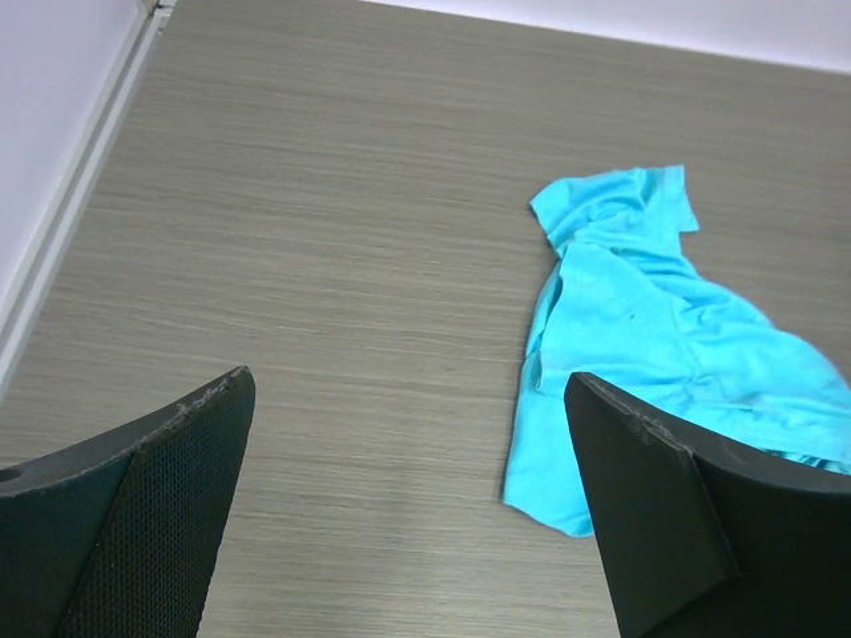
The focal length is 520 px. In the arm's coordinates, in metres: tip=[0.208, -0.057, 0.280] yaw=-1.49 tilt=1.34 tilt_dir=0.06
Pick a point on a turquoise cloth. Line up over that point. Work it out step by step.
Turquoise cloth: at (628, 313)
Spot straight below the gripper: (383, 505)
Gap right in the picture ≈ 0.208 m
Gap up in the picture ≈ 0.160 m
Picture right, in the arm's axes = (cos(yaw), sin(yaw)) = (cos(-1.49), sin(-1.49)) = (0.081, -0.997)
Picture up, in the arm's axes = (-sin(yaw), cos(yaw)) = (0.997, 0.081)
Move = gap right × picture right + gap up × picture up = 0.208 × (0.081, -0.997) + 0.160 × (0.997, 0.081) = (0.176, -0.194) m
Target = tip + move = (0.208, -0.057) + (0.176, -0.194) = (0.384, -0.251) m
Distance to move = √(0.176² + (-0.194)²) = 0.262 m
Already lined up (within 0.02 m)? 0.262 ≥ 0.02, so no
